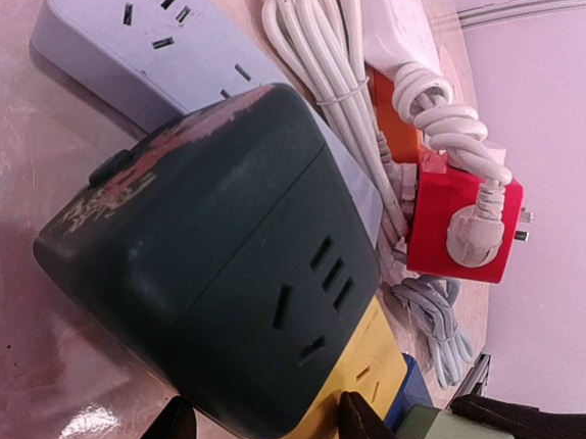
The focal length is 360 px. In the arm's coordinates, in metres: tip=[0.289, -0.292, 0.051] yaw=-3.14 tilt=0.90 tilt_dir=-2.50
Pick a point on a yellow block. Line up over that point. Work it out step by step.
Yellow block: pixel (372, 368)
Going straight down, the gripper lands at: (264, 410)
Error right in the image ≈ 0.032 m
Error up in the image ≈ 0.007 m
Image right, in the arm's axes = (cos(yaw), sin(yaw)) = (cos(-3.14), sin(-3.14)) = (-1.000, -0.002)
Image up, in the arm's axes = (-sin(yaw), cos(yaw)) = (0.002, -1.000)
Move = error right × image right + error up × image up = 0.032 × (-1.000, -0.002) + 0.007 × (0.002, -1.000) = (-0.032, -0.007) m
Target = tip + move = (0.289, -0.292) + (-0.032, -0.007) = (0.257, -0.299) m
Length of the move = √((-0.032)² + (-0.007)²) = 0.033 m
Lined up to begin with (within 0.02 m)? 0.033 ≥ 0.02, so no
